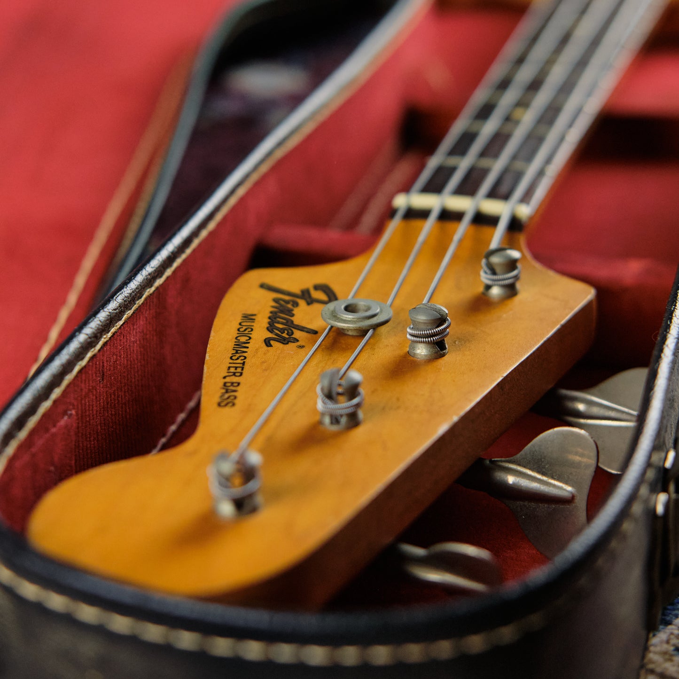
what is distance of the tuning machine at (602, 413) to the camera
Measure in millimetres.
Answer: around 333 mm
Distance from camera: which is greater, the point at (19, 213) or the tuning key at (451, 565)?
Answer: the point at (19, 213)
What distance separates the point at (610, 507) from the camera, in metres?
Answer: around 0.263 m
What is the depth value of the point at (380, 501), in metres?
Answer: around 0.275 m
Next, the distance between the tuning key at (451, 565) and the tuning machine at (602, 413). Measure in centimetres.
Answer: around 8.0 cm
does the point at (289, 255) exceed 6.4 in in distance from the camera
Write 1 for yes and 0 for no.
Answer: 1
